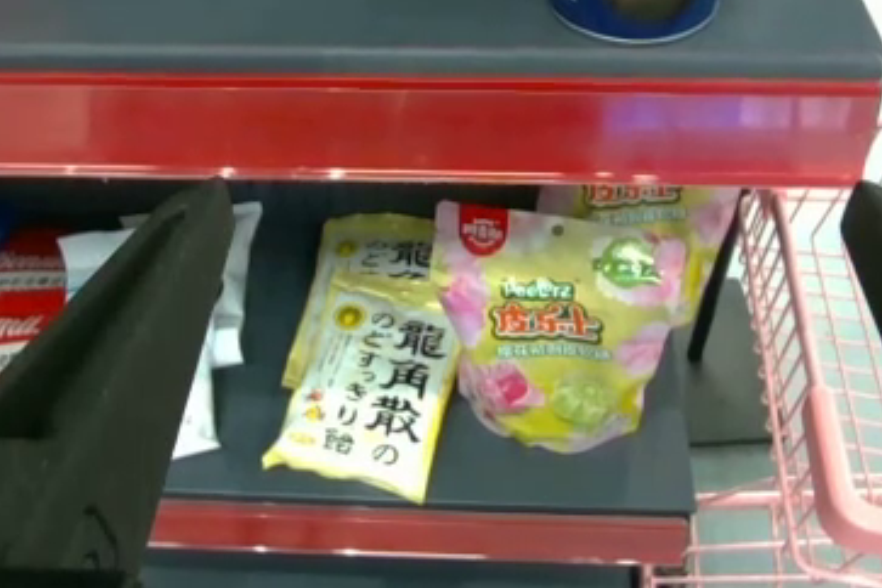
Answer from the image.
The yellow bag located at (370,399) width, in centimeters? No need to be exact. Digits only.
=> 12
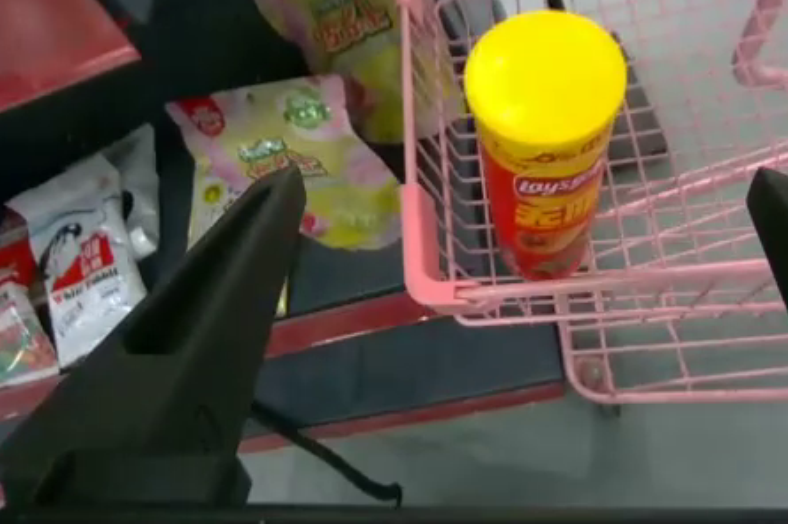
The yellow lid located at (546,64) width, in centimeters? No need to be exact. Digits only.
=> 7
